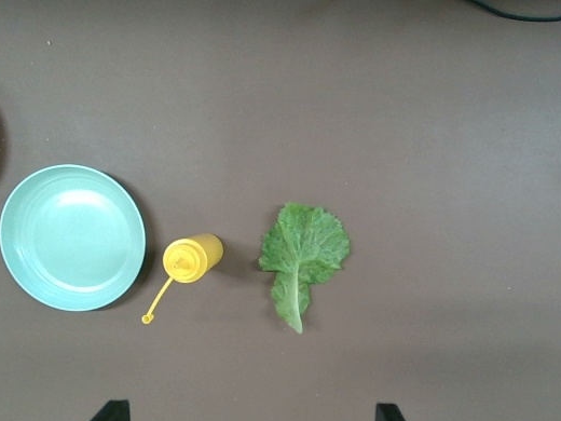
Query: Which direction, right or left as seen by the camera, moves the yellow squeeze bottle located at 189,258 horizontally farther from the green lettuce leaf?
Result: left
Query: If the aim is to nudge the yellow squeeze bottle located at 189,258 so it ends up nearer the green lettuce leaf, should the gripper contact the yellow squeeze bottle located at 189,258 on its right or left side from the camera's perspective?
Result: left
